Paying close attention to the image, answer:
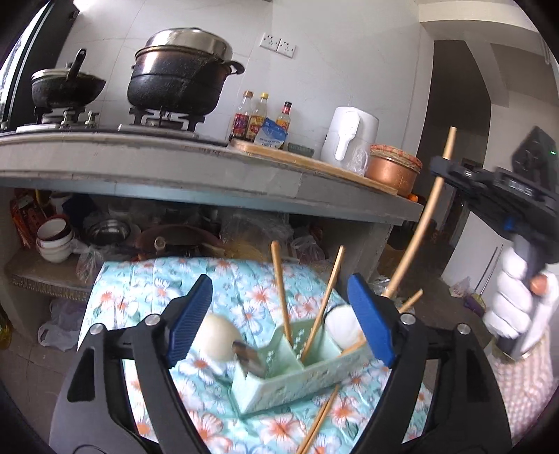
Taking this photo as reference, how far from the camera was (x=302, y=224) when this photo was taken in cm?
101.1

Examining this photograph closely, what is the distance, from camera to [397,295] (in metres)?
1.532

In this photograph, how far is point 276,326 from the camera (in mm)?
370

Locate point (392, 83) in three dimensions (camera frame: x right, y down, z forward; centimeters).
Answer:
(75.5, -93.3, 107.9)

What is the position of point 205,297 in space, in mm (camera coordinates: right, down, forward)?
(-39, 40, 103)

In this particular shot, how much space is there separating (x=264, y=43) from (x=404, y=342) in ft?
3.575

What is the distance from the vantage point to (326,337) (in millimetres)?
247

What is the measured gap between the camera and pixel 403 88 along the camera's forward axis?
112.5cm

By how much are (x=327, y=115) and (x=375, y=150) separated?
0.453m

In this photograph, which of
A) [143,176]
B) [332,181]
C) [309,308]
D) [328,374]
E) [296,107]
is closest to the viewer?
[328,374]

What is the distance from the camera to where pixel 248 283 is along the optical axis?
0.440 meters

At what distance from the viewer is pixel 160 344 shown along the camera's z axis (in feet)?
0.200

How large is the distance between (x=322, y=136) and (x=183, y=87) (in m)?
0.809

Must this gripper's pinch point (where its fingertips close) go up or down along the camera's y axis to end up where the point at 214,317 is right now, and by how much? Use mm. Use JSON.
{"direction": "down", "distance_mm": 65}

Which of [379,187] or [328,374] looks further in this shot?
[379,187]

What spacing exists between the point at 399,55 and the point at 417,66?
0.261m

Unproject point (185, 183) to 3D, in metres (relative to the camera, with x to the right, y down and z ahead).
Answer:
(-0.167, -0.068, 0.346)

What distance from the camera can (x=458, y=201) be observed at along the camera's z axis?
3461 mm

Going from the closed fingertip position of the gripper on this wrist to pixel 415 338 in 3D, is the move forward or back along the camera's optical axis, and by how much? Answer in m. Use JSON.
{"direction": "back", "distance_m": 0.070}

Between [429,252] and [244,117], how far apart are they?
12.038 feet

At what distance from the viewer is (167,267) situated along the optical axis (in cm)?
40.1

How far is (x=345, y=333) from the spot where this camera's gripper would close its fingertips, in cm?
15.8

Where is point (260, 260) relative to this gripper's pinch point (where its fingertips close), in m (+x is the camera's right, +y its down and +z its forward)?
(-0.069, 0.096, 0.591)

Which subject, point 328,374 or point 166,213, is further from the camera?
point 166,213

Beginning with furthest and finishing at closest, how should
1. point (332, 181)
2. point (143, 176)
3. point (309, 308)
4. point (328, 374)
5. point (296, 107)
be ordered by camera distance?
point (296, 107) → point (332, 181) → point (309, 308) → point (143, 176) → point (328, 374)

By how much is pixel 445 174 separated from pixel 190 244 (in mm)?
634

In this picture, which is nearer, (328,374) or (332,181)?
(328,374)
